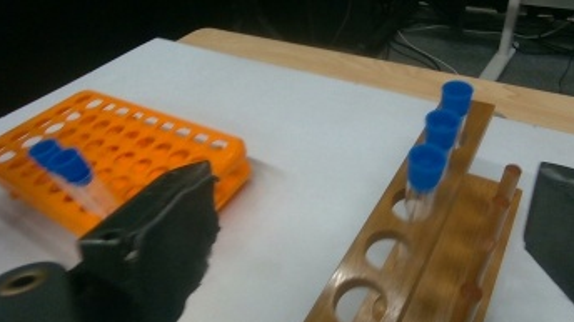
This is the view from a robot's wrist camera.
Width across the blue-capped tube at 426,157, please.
0.013 m
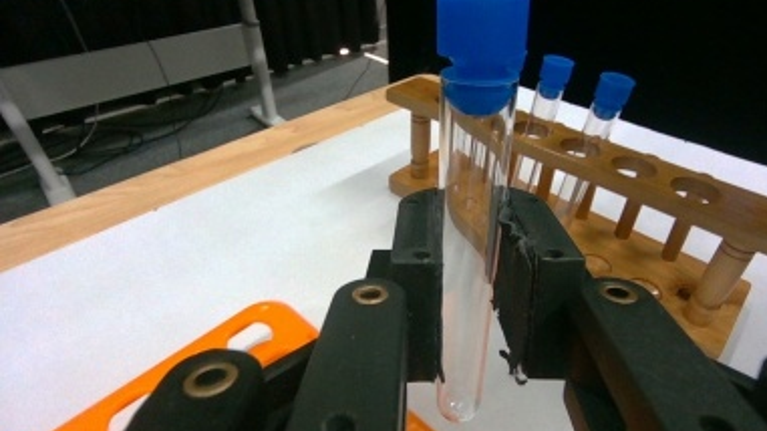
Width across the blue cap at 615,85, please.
0.015 m
